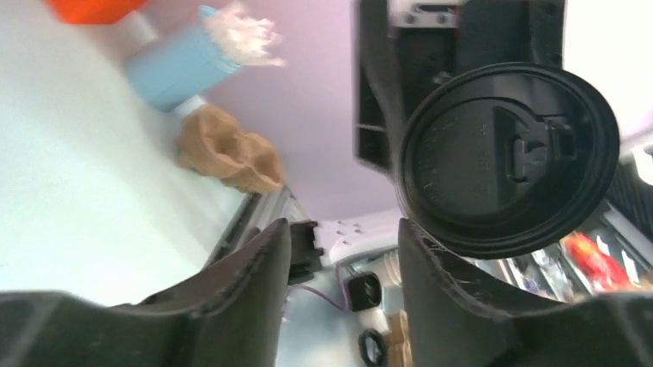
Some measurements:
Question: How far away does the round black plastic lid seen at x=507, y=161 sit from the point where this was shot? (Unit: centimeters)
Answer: 16.4 cm

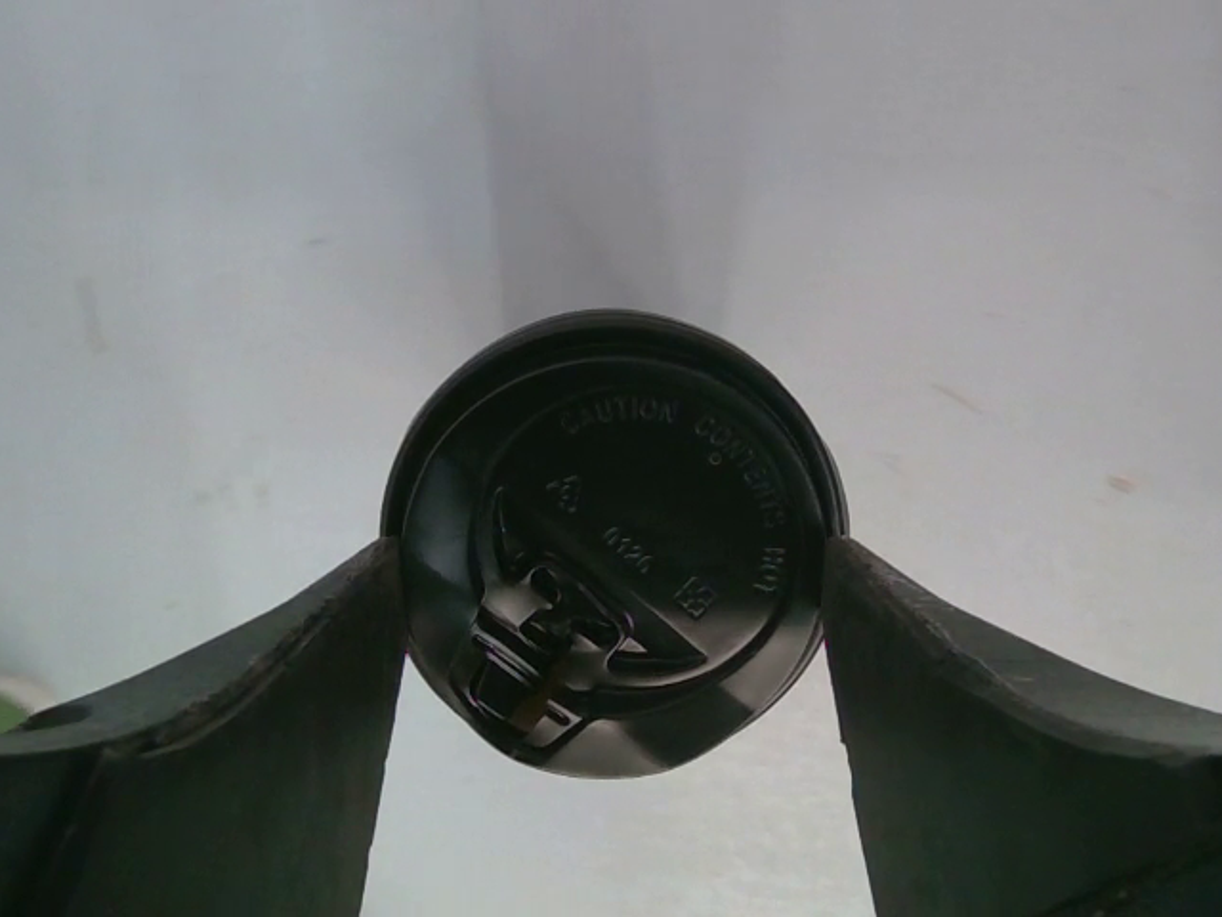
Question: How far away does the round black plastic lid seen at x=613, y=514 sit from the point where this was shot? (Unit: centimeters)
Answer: 14.5 cm

